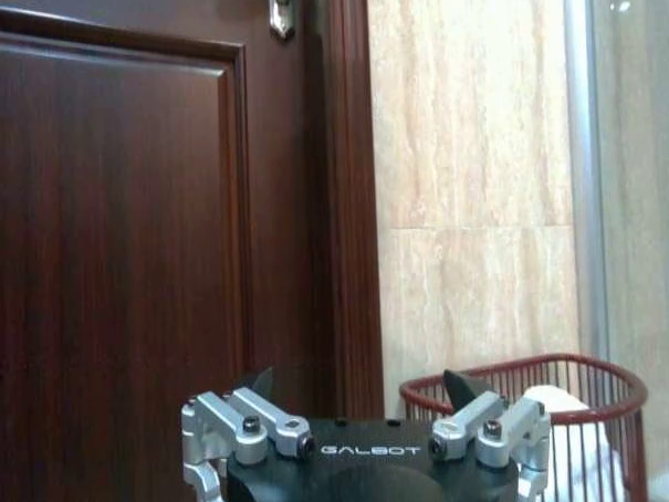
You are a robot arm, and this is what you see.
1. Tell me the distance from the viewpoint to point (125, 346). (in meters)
0.571 m
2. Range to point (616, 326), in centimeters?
73.1 cm
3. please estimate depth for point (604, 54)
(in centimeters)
75.3 cm
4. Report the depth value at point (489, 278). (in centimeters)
68.8 cm
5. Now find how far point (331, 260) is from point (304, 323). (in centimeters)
12.3 cm
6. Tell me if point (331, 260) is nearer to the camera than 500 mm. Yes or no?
no
